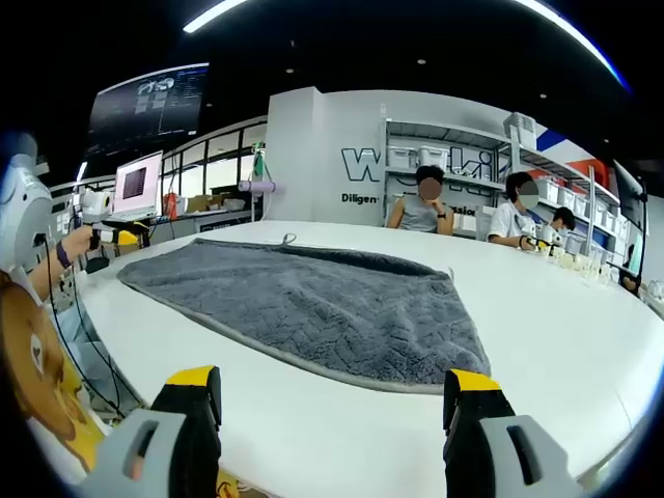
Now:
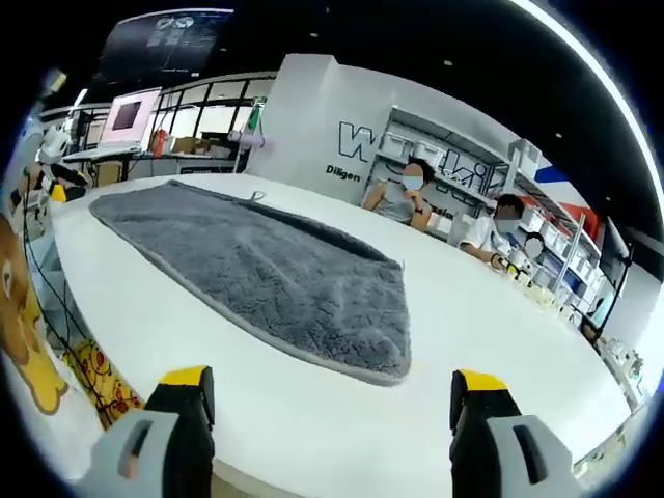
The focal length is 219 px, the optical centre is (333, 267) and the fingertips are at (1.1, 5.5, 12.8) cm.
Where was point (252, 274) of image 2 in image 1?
[312, 317]
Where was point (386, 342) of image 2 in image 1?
[463, 353]
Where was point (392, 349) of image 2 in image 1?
[471, 357]
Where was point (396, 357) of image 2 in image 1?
[478, 364]
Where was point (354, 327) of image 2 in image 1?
[430, 346]
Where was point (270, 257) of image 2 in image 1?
[323, 297]
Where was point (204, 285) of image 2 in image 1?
[266, 338]
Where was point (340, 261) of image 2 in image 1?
[392, 285]
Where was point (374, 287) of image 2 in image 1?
[432, 302]
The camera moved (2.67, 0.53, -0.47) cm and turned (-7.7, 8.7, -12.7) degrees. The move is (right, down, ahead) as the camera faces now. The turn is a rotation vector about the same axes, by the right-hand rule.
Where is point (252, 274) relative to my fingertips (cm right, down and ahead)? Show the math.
In image 1: (312, 317)
Lens distortion: too large to triangulate
Depth by eye ≈ 24.7 cm
Right of the camera ≈ -9.6 cm
Down from the camera ≈ 0.8 cm
From the fingertips = (right, down, depth) - fingertips = (-9.6, 0.8, 24.7) - (1.1, 5.5, 12.8) = (-10.7, -4.7, 11.9) cm
Between the fingers? no
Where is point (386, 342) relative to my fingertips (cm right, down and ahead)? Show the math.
In image 1: (463, 353)
Lens distortion: too large to triangulate
Depth by eye ≈ 20.5 cm
Right of the camera ≈ 5.2 cm
Down from the camera ≈ 7.5 cm
From the fingertips = (right, down, depth) - fingertips = (5.2, 7.5, 20.5) - (1.1, 5.5, 12.8) = (4.1, 2.0, 7.7) cm
Between the fingers? no
